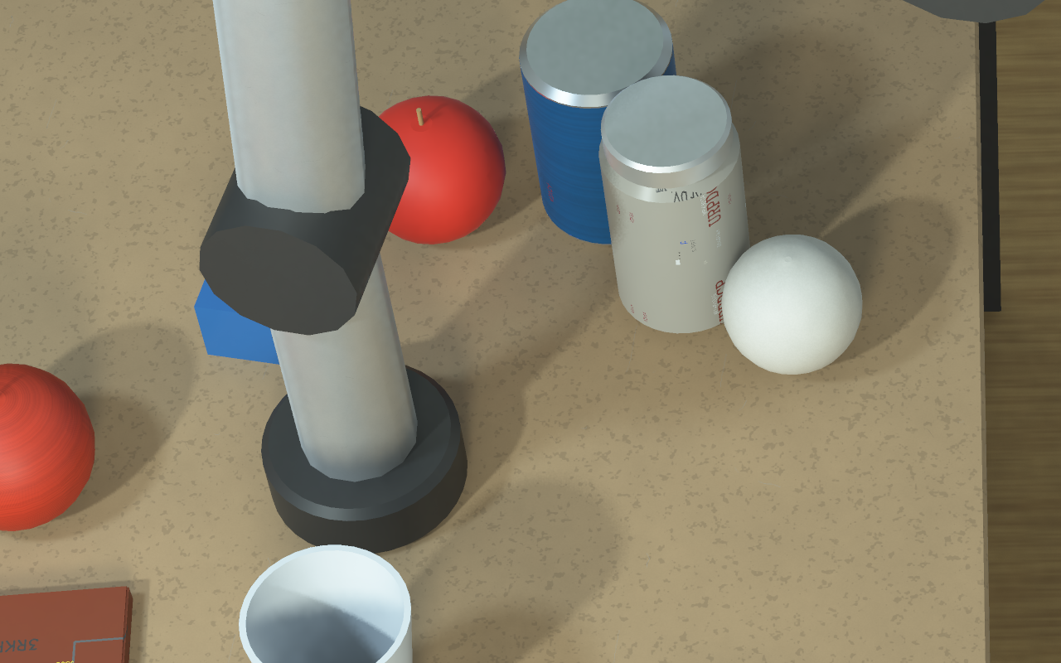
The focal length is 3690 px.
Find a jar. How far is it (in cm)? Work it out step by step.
Pixel: (673, 200)
Endpoints: (607, 213), (745, 194)
Span in the image = sqrt((745 - 607)**2 + (213 - 194)**2) = 139 px
Physical span ~ 6.5 cm
Depth = focal length * physical span / span in the image = 3690 * 6.5 / 139 = 172.6 cm
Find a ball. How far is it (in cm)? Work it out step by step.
Pixel: (792, 304)
Endpoints: (721, 304), (862, 304)
Span in the image = 862 - 721 = 141 px
Physical span ~ 6.6 cm
Depth = focal length * physical span / span in the image = 3690 * 6.6 / 141 = 172.7 cm
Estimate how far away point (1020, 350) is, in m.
2.69
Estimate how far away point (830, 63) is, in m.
1.89
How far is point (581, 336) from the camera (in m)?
1.79
